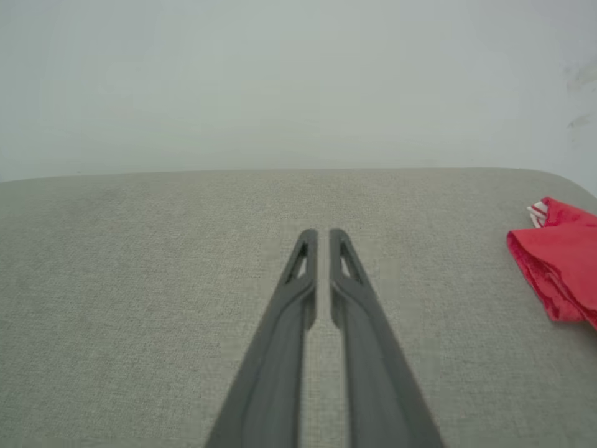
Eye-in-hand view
<question>Does the spot at pixel (300, 95) appear deeper in the image than the spot at pixel (551, 350)? Return JSON.</question>
<answer>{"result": true}</answer>
<question>Does the spot at pixel (459, 106) lie beyond 100 centimeters of the camera? Return JSON.</question>
<answer>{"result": false}</answer>
<question>If you stretched a string from the spot at pixel (561, 81) straight to the spot at pixel (115, 376), how long would it be (centimeters)? Return JSON.</question>
<answer>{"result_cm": 76.8}</answer>
<question>Tell me the distance from the camera to the spot at pixel (561, 81). Use centimeters. Return JSON.</question>
<answer>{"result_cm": 50.6}</answer>
<question>Is the spot at pixel (121, 64) or is the spot at pixel (115, 376) the farther one from the camera? Return JSON.</question>
<answer>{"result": "spot at pixel (121, 64)"}</answer>
<question>Looking at this photo, what's the depth of the spot at pixel (134, 275) (centimeters)? Return JSON.</question>
<answer>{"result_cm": 31.2}</answer>
<question>The spot at pixel (134, 275) from the spot at pixel (300, 95), distance (centimeters)? Return JSON.</question>
<answer>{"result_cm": 44.7}</answer>
